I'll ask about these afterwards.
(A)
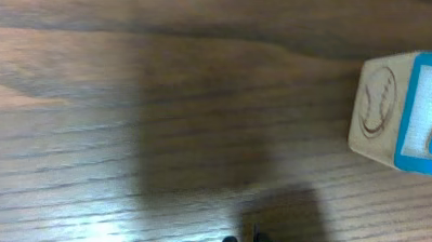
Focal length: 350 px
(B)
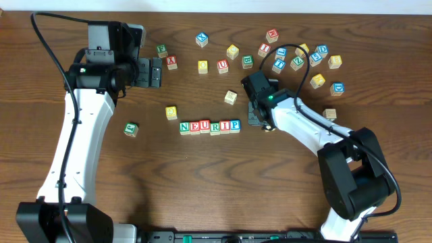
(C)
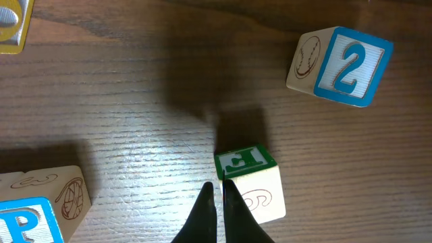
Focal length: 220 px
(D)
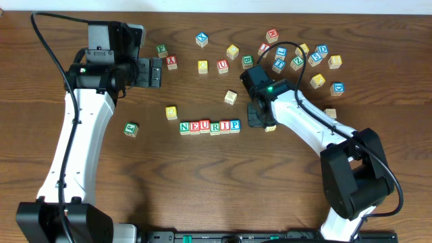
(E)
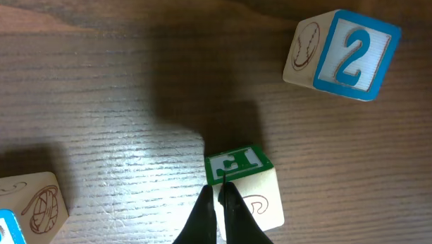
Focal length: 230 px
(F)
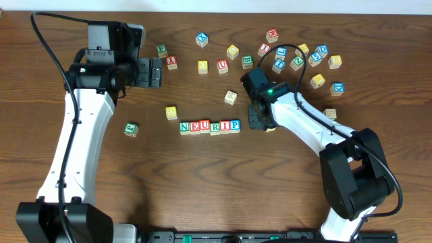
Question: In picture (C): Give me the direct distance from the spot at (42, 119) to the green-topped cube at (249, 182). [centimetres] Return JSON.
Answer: {"result_cm": 11.3}

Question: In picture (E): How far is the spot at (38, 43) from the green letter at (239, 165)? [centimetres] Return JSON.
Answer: {"result_cm": 10.5}

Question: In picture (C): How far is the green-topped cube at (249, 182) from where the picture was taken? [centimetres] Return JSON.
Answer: {"result_cm": 10.5}

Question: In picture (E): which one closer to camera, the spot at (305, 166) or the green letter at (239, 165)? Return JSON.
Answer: {"result": "green letter at (239, 165)"}

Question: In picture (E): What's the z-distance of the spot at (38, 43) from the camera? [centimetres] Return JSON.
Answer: {"result_cm": 9.9}

